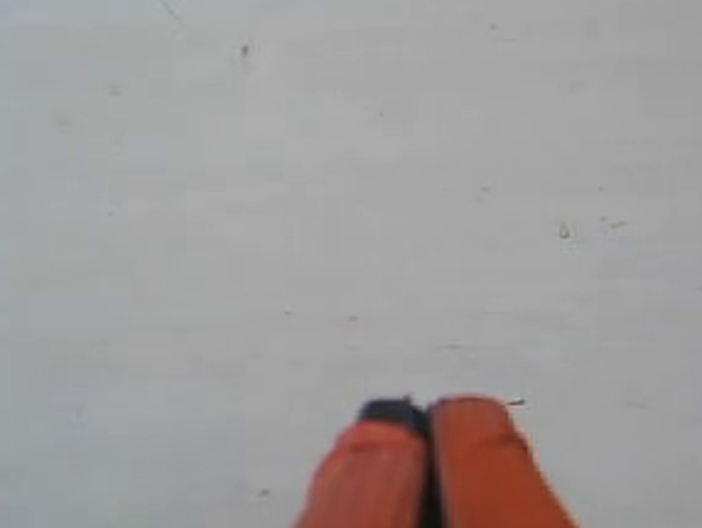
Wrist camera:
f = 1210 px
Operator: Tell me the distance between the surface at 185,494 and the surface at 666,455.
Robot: The distance of the surface at 185,494 from the surface at 666,455 is about 134mm.
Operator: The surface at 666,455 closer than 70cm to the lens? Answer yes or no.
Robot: Yes
